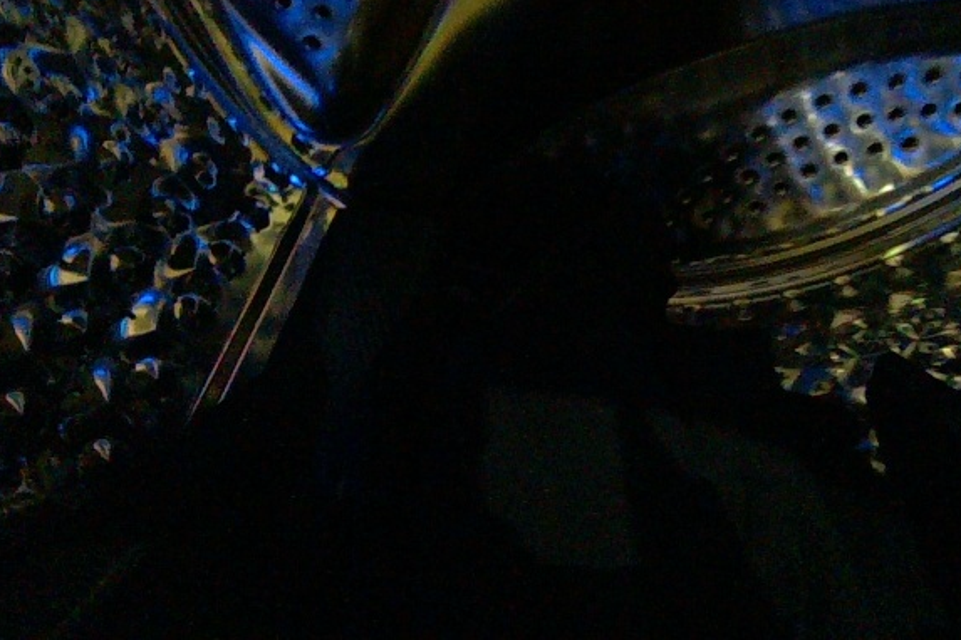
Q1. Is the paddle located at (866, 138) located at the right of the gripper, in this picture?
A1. yep

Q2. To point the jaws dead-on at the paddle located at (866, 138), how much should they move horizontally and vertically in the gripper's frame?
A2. 17.6 cm right, then 6.4 cm down

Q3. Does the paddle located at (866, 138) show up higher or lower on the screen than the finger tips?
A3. higher

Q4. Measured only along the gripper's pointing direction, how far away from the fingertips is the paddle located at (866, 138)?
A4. 26.8 cm

